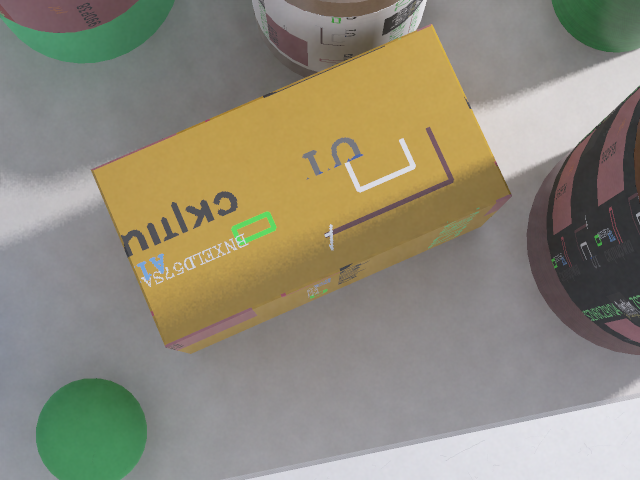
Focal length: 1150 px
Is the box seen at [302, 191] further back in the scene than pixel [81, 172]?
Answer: no
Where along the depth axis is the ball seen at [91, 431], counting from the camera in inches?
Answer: 15.8 inches
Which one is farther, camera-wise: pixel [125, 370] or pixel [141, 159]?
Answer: pixel [125, 370]
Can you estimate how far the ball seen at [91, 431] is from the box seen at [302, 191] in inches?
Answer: 4.5 inches
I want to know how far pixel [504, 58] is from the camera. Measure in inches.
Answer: 18.0 inches
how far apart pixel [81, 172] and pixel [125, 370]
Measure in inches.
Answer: 3.1 inches
